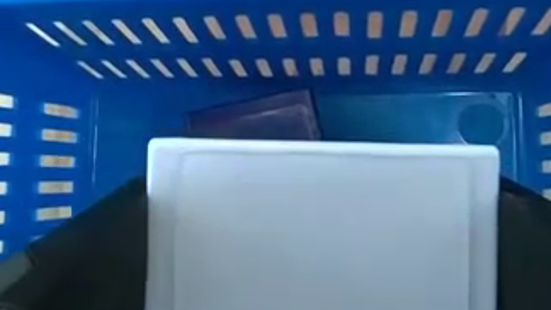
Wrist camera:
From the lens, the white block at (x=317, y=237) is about 9.3 cm away.
